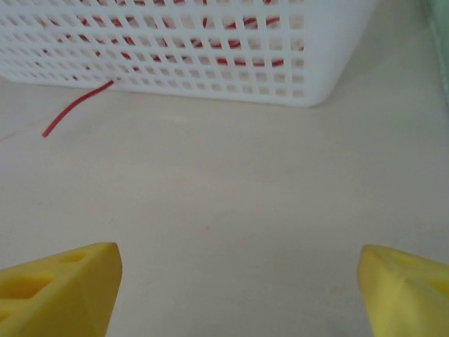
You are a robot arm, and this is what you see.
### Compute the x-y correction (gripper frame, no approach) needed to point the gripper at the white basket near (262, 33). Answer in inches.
Right by 0.4 in, then up by 2.2 in

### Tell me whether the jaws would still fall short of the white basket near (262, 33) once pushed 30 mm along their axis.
Yep

